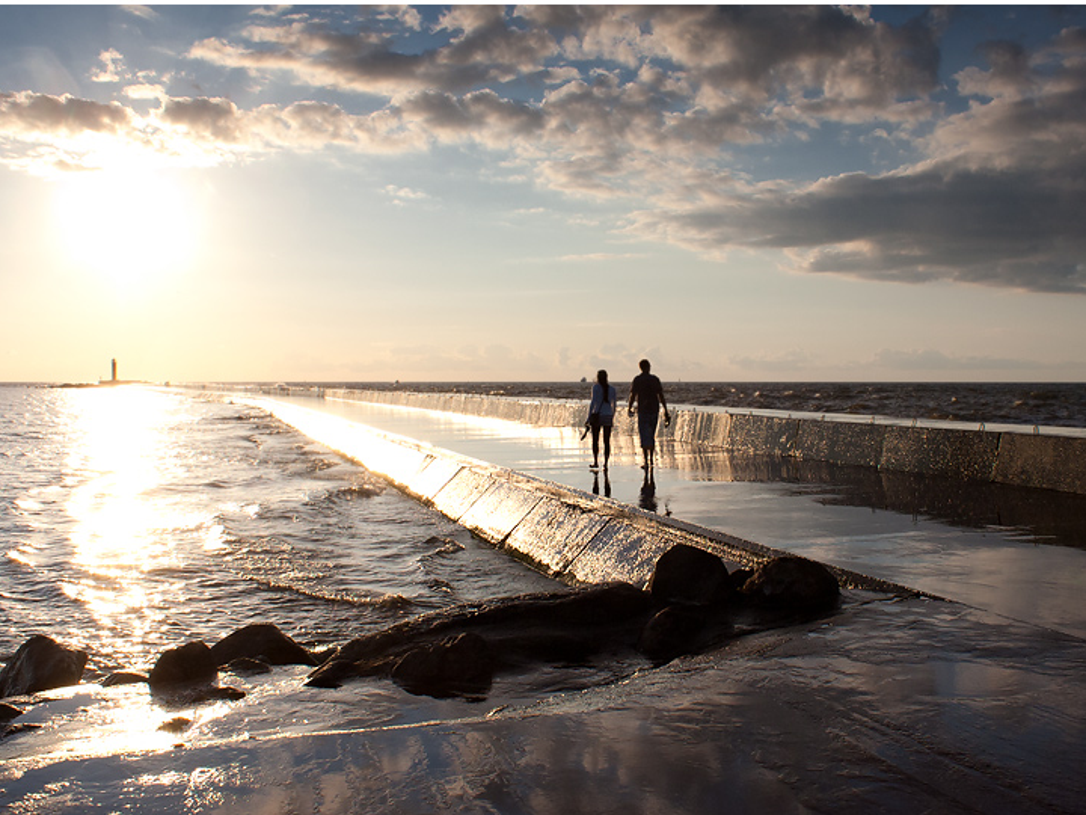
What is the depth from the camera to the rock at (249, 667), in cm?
591.0
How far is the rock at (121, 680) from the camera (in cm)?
598.0
